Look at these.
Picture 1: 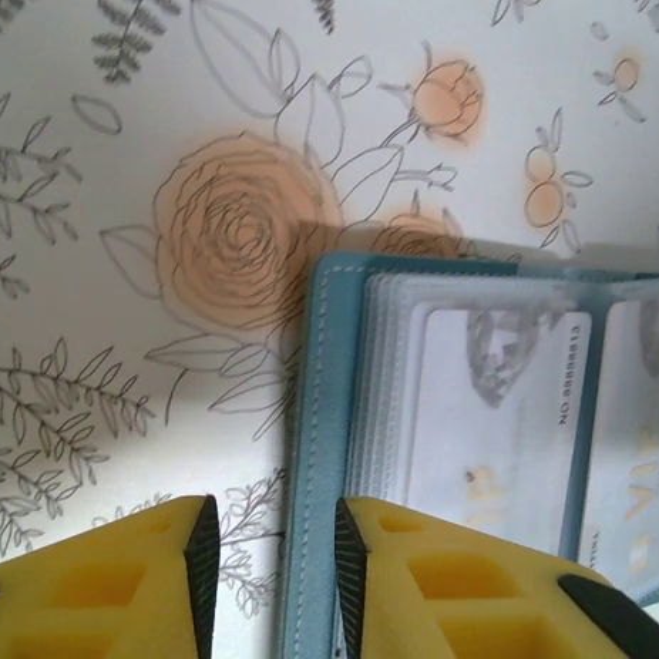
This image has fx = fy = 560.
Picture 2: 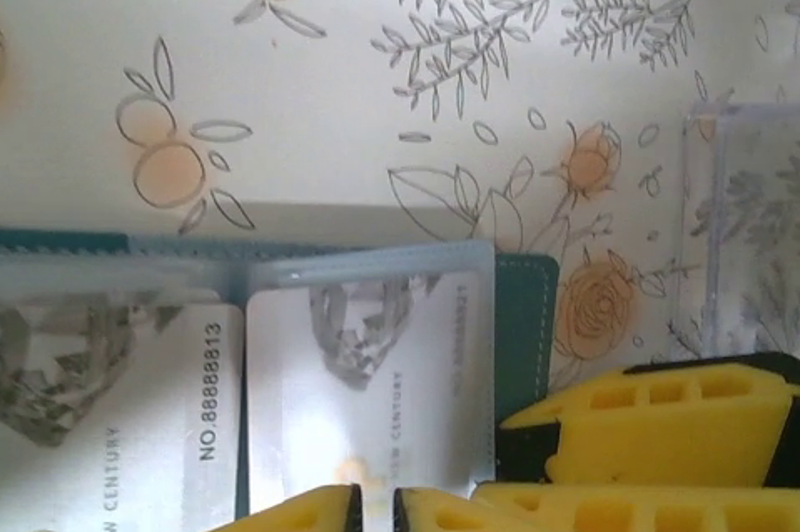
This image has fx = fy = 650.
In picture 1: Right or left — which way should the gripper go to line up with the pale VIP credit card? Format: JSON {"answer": "right"}
